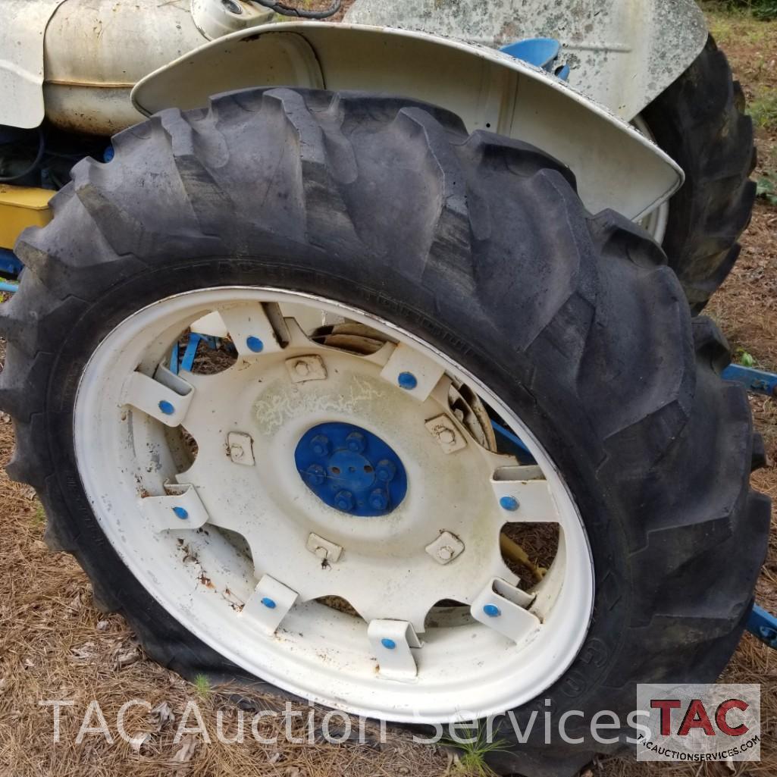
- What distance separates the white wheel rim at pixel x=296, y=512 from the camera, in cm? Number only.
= 166.7
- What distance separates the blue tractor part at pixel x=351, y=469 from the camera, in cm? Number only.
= 159.4
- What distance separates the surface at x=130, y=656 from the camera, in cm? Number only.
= 180.4
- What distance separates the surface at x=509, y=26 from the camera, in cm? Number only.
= 165.1
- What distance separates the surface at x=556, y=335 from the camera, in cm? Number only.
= 128.7
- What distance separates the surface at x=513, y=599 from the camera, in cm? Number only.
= 156.2
